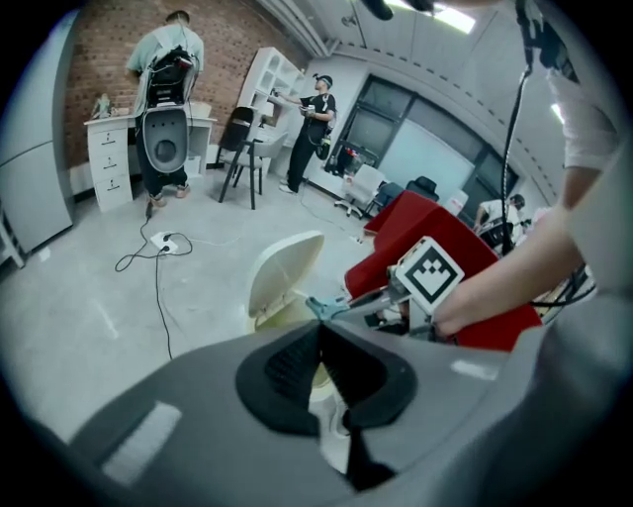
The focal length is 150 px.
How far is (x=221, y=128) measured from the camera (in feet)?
5.17

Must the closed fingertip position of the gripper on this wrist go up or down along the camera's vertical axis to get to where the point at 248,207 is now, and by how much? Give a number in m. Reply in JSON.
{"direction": "up", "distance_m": 0.475}

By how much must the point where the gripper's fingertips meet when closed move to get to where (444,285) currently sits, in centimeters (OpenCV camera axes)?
(14.3, -0.8, 3.7)

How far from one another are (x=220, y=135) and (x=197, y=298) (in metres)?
2.32

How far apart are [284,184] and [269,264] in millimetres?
2344

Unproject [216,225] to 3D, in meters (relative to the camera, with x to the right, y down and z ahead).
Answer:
(-0.824, -0.184, 1.054)

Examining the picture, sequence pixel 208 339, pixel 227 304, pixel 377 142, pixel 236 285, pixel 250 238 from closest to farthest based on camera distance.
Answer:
1. pixel 208 339
2. pixel 227 304
3. pixel 236 285
4. pixel 250 238
5. pixel 377 142

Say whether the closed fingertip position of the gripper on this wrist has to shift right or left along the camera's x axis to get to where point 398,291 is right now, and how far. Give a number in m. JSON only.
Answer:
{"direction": "right", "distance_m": 0.099}

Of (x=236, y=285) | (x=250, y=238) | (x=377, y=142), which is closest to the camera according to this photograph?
(x=236, y=285)

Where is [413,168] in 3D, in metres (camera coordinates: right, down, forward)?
(1.820, -1.530, 2.405)

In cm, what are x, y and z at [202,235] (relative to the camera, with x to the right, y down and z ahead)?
(-84.5, -9.5, 92.1)

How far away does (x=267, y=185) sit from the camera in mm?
2065

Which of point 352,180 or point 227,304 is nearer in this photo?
point 227,304

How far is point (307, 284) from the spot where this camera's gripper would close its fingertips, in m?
0.93

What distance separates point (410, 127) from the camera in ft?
6.91

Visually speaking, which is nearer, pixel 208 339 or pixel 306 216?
pixel 208 339

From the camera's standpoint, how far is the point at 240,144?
1.01 meters

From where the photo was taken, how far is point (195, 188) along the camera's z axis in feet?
4.26

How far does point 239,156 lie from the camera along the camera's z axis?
1149 mm

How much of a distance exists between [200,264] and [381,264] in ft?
3.16

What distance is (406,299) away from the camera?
170 mm

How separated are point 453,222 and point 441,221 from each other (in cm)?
2.6

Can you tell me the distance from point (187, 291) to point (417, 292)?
94.1 cm

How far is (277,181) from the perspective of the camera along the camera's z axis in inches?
93.71

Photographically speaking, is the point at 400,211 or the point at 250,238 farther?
the point at 250,238

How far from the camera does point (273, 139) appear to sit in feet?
6.07

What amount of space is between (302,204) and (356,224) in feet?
2.93
